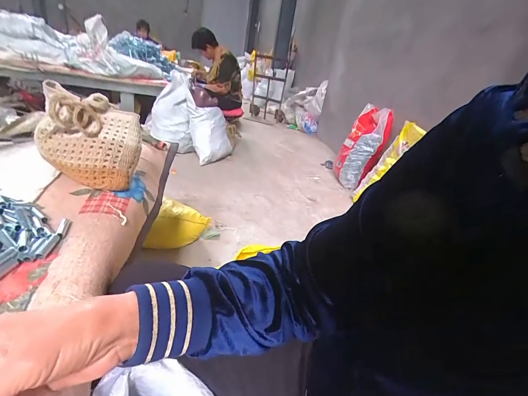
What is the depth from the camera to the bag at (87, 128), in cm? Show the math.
Edge pixels: (36, 125), (141, 154)
True span parallel to the image plane ≈ 21.7 cm
Span in the image = √((141 - 36)² + (154 - 125)²) = 109 px
Focal length ≈ 290 px
Distance from the camera = focal length × true span / span in the image = 290 × 21.7 / 109 = 57.7 cm
